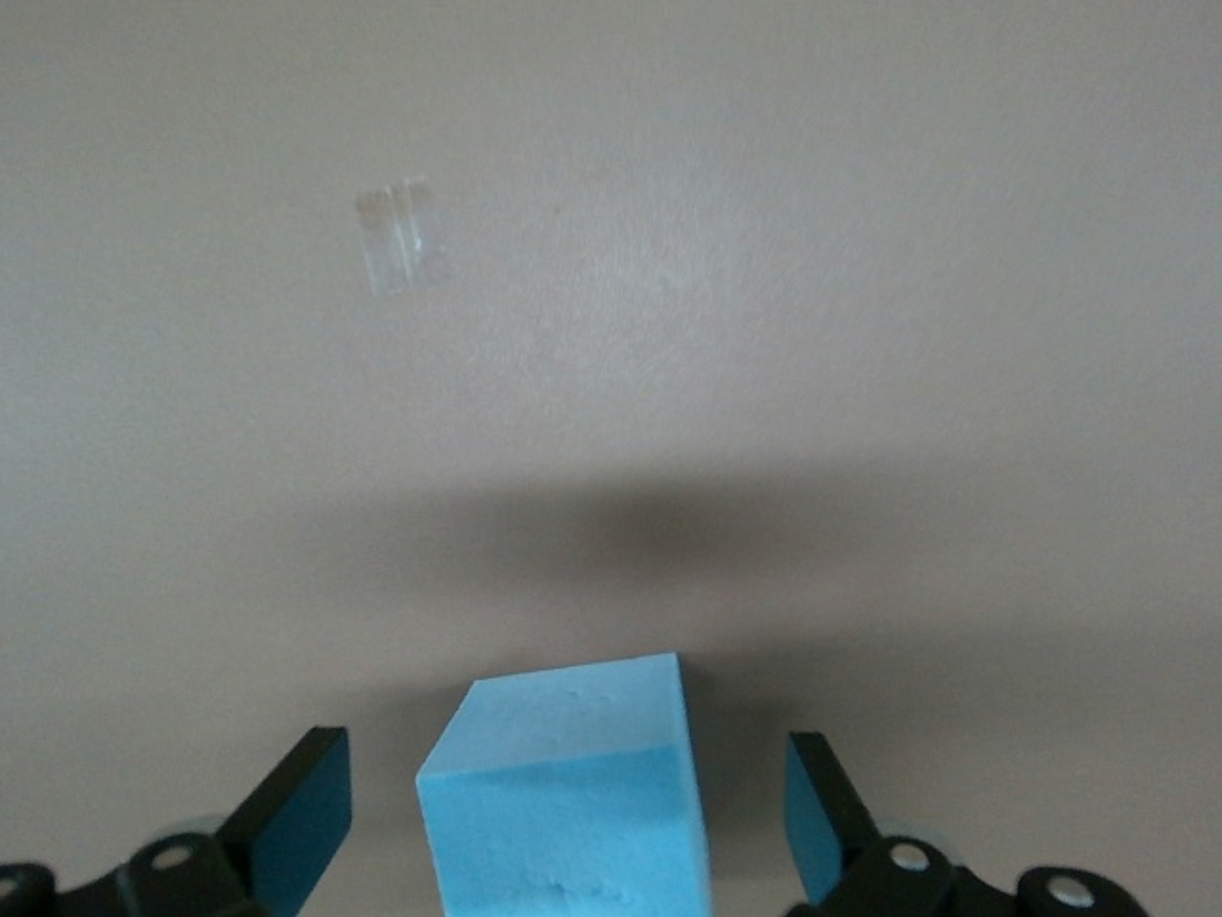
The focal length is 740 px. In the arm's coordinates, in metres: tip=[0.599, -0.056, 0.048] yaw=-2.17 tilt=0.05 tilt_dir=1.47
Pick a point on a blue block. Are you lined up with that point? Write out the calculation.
Blue block: pixel (569, 788)
Going straight down, the gripper lands at: (570, 746)
Gap right in the picture ≈ 0.002 m
Gap up in the picture ≈ 0.002 m
Picture right, in the arm's axes = (cos(yaw), sin(yaw)) = (cos(-2.17), sin(-2.17)) = (-0.564, -0.826)
Picture up, in the arm's axes = (-sin(yaw), cos(yaw)) = (0.826, -0.564)
Move = gap right · picture right + gap up · picture up = 0.002 · (-0.564, -0.826) + 0.002 · (0.826, -0.564) = (0.001, -0.003) m
New position = tip + move = (0.599, -0.056) + (0.001, -0.003) = (0.600, -0.059) m
Distance to move = √(0.001² + (-0.003)²) = 0.003 m
Lined up (within 0.02 m)? 0.003 < 0.02, so yes
